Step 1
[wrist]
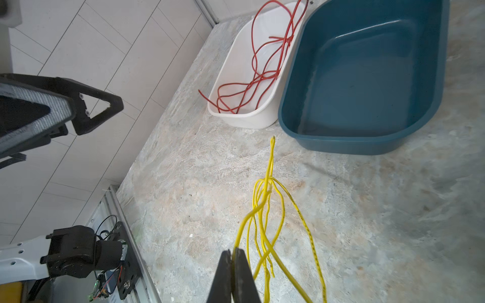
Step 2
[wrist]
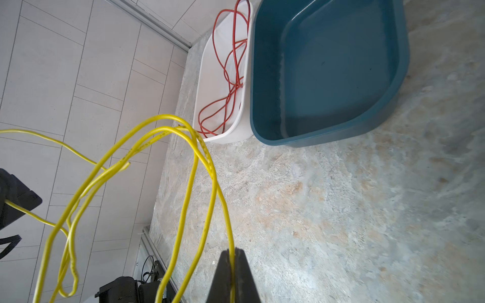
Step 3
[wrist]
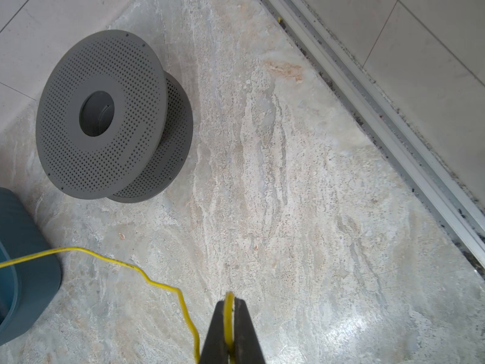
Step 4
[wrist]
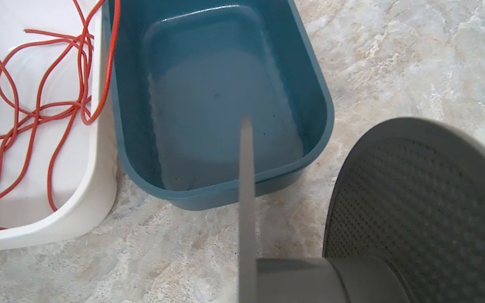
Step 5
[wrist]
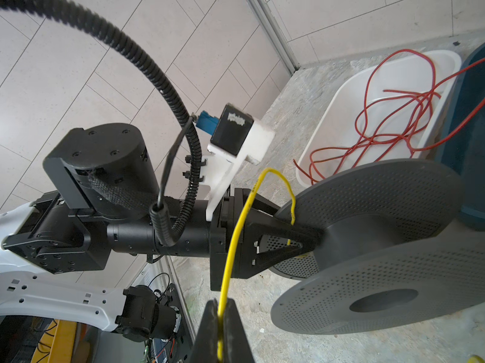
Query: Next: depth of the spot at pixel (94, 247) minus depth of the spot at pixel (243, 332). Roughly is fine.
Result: 104 millimeters
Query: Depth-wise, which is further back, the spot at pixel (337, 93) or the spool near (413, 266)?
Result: the spot at pixel (337, 93)
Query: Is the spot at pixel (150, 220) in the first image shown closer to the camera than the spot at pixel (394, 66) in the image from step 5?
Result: no
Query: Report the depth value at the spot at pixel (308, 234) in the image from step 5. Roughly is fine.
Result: 190 millimeters
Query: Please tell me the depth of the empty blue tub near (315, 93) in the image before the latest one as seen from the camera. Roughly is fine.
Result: 249 millimeters
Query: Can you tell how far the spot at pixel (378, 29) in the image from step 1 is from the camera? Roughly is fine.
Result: 284 millimeters
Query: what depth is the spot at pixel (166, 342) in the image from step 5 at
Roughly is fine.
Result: 421 millimeters
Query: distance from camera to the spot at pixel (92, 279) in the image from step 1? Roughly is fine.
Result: 498 millimeters
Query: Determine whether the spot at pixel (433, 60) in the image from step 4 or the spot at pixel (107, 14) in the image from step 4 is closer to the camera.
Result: the spot at pixel (107, 14) in the image from step 4
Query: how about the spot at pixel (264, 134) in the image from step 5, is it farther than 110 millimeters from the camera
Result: yes
